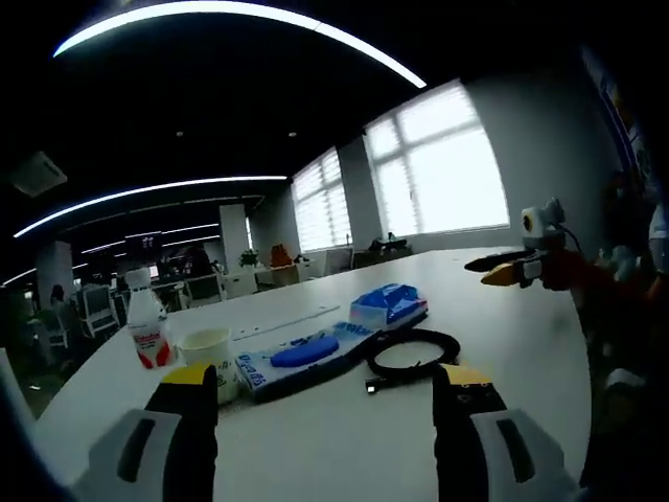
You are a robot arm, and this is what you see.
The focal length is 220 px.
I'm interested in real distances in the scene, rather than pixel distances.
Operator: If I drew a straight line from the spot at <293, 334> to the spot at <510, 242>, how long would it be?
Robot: About 220 centimetres.
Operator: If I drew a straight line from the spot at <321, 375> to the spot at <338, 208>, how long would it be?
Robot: About 386 centimetres.
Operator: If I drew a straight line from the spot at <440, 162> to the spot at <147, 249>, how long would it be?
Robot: About 420 centimetres.
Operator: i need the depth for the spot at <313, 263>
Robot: About 384 centimetres.
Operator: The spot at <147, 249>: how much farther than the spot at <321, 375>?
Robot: About 229 centimetres.
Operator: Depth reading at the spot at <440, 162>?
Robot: About 213 centimetres.
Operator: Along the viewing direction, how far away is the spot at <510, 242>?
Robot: About 161 centimetres.
